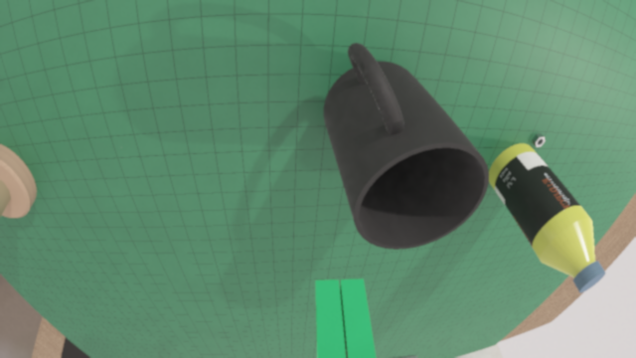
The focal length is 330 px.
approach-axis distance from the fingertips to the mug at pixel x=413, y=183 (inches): 4.8
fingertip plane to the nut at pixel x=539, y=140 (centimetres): 19.7
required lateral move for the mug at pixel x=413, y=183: right
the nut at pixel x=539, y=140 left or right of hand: right
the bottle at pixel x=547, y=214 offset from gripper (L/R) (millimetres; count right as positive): 200
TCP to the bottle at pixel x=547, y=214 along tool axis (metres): 0.109
